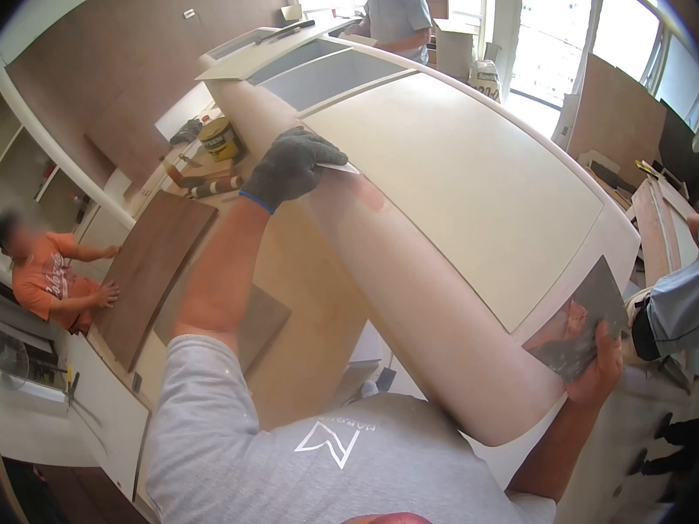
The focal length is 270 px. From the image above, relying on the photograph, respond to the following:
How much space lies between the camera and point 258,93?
634 millimetres

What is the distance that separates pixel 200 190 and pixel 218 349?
37.86 inches

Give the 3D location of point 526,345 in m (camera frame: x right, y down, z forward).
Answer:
(0.203, 0.094, 0.247)

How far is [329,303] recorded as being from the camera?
77.1 centimetres

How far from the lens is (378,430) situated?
285mm

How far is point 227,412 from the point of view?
0.226 meters

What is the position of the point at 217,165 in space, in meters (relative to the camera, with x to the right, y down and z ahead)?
(-0.582, -0.434, 1.034)

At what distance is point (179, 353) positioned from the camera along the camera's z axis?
0.835 feet

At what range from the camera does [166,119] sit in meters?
1.620

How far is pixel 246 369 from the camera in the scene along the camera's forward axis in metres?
0.683

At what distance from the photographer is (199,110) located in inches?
82.31

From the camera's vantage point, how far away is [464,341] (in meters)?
0.310

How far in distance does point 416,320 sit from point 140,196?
2108 millimetres

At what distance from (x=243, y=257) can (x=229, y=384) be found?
0.546ft

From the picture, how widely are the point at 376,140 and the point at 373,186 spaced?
0.119 meters

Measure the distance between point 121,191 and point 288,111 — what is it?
1.832m

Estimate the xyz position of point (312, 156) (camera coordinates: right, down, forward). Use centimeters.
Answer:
(-5.3, -15.0, 35.9)

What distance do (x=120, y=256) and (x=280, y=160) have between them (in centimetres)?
116.6
